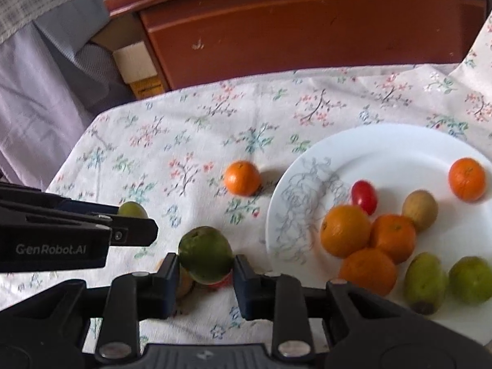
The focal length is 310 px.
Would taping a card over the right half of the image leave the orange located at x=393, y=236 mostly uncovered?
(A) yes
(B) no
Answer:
(B) no
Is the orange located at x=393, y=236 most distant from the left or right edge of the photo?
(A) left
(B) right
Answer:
(A) left
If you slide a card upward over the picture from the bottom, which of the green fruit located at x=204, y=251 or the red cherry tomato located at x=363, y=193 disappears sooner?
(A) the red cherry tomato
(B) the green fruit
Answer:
(B) the green fruit
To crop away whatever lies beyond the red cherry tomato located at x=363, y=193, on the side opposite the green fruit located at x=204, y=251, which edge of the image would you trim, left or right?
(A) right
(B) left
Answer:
(A) right
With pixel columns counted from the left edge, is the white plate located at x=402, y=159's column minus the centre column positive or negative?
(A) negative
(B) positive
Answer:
(B) positive
